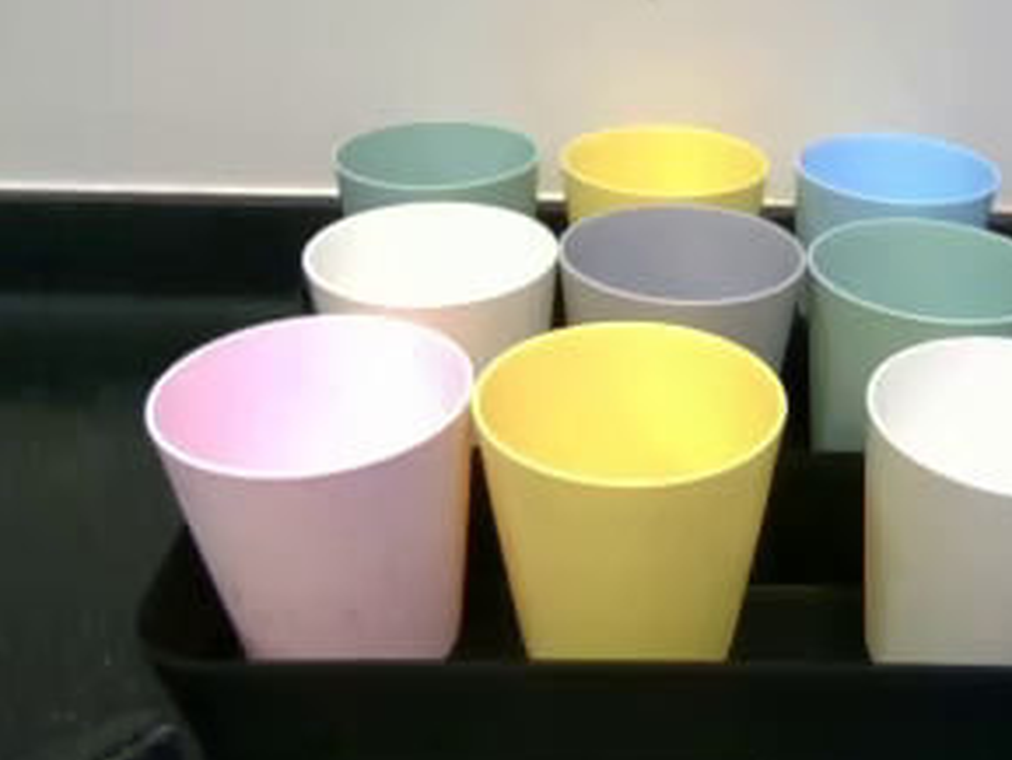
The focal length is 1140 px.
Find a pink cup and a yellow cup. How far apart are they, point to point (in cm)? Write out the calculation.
Pink cup: pixel (309, 415), depth ≈ 29.2 cm
Yellow cup: pixel (628, 408), depth ≈ 30.2 cm
Offset in the image plane ≈ 8.2 cm
Depth offset = 30.2 - 29.2 = 1.0 cm
Total distance = sqrt(offset in the image plane^2 + depth offset^2) = sqrt(8.2^2 + 1.0^2) = 8.3 cm
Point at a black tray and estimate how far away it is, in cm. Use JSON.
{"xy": [800, 705], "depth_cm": 26.9}
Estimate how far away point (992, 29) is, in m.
0.450
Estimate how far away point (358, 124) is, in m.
0.464
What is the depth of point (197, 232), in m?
0.474
